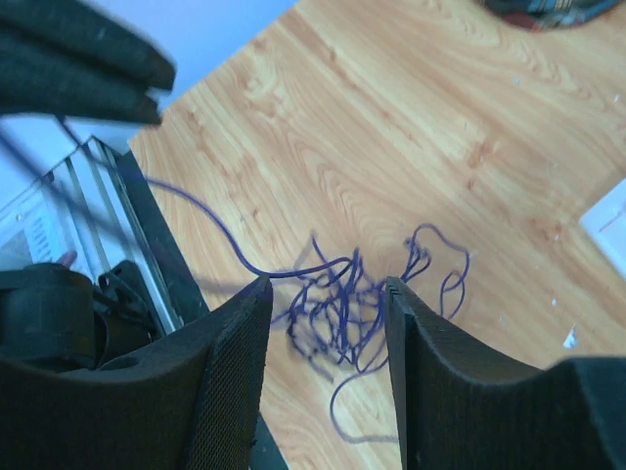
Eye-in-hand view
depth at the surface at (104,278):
0.447 metres.
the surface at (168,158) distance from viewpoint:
0.508 metres.
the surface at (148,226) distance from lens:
0.492 metres.
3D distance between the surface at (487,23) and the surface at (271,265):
0.323 metres.
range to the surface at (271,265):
0.400 metres.
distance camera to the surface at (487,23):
0.406 metres.
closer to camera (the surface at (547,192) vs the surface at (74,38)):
The surface at (74,38).
